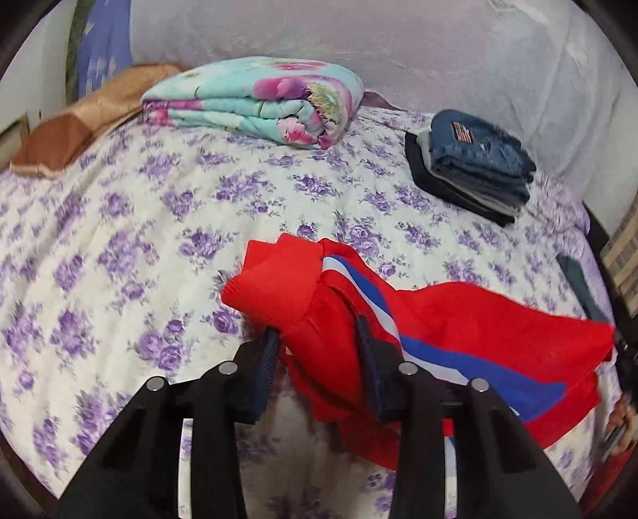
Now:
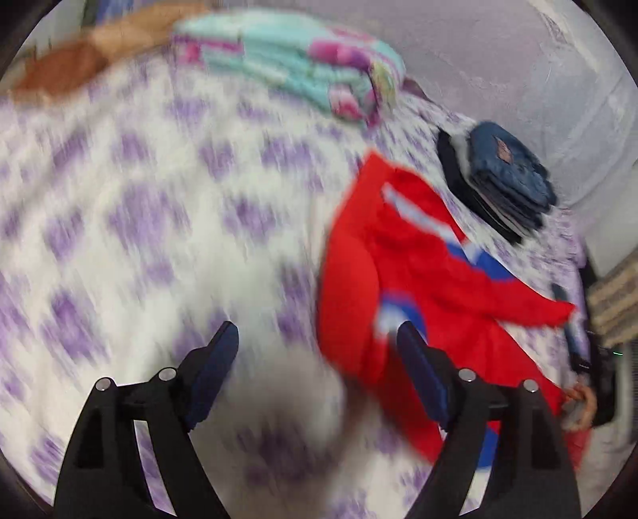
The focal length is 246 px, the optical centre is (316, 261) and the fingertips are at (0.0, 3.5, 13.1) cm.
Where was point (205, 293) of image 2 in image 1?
[166, 305]
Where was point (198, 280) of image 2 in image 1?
[161, 294]
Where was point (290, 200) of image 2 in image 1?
[237, 224]
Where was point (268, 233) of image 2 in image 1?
[216, 252]
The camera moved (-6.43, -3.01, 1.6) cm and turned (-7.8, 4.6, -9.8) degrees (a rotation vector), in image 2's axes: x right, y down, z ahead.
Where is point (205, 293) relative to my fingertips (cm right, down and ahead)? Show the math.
Same point in image 1: (166, 305)
Lens distortion: too large to triangulate
Estimated depth ~ 13.9 cm
Right of the camera ~ -6.8 cm
Down from the camera ~ 1.9 cm
From the fingertips = (right, down, depth) - fingertips = (-6.8, 1.9, 13.9) - (0.0, 3.5, 13.1) = (-6.8, -1.6, 0.8) cm
Between the fingers? no
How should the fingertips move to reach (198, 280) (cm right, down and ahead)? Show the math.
Same point in image 1: (161, 294)
Lens distortion: too large to triangulate
Estimated depth ~ 14.1 cm
Right of the camera ~ -7.4 cm
Down from the camera ~ 1.1 cm
From the fingertips = (right, down, depth) - fingertips = (-7.4, 1.1, 14.1) - (0.0, 3.5, 13.1) = (-7.4, -2.4, 1.0) cm
Between the fingers? no
